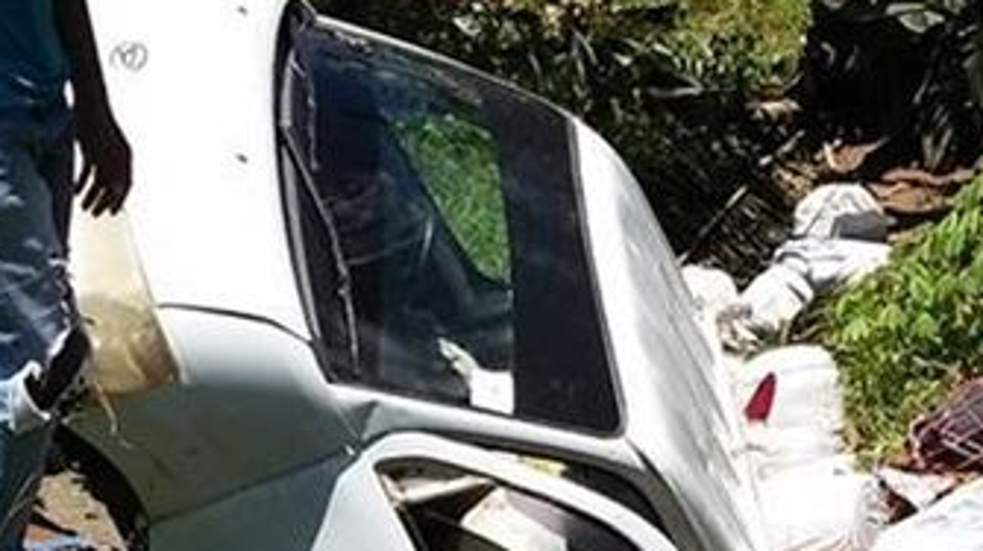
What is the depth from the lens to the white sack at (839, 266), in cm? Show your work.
Opposite edges: (773, 260), (887, 263)
Physical span across the view ≈ 36.8 cm
Span in pixels = √((887 - 773)² + (263 - 260)²) = 114 px
Focal length ≈ 2260 px
Distance from the camera = focal length × physical span / span in pixels = 2260 × 36.8 / 114 = 729.5 cm
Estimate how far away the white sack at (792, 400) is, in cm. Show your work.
Opposite edges: (794, 344), (794, 466)
Physical span across the view ≈ 33.2 cm
Span in pixels = 466 - 344 = 122 px
Distance from the camera = focal length × physical span / span in pixels = 2260 × 33.2 / 122 = 615.0 cm
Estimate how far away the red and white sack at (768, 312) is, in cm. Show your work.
Opposite edges: (727, 344), (805, 275)
Physical span across the view ≈ 32.5 cm
Span in pixels = √((805 - 727)² + (344 - 275)²) = 104 px
Distance from the camera = focal length × physical span / span in pixels = 2260 × 32.5 / 104 = 706.2 cm
